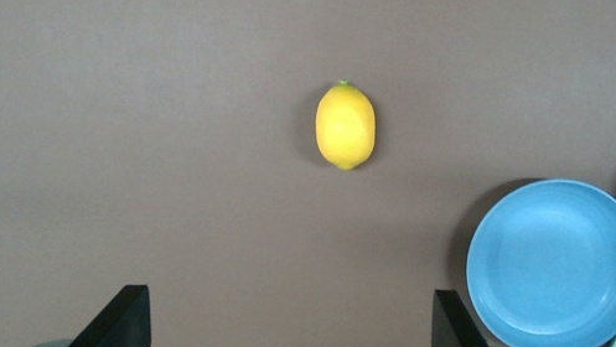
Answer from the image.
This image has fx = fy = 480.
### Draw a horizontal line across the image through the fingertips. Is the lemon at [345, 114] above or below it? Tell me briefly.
The lemon at [345, 114] appears above the fingertips in the image.

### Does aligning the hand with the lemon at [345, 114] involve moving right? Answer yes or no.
yes

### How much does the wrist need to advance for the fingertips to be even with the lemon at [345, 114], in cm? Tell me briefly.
The axial distance from the jaws to the lemon at [345, 114] is 32.1 cm.

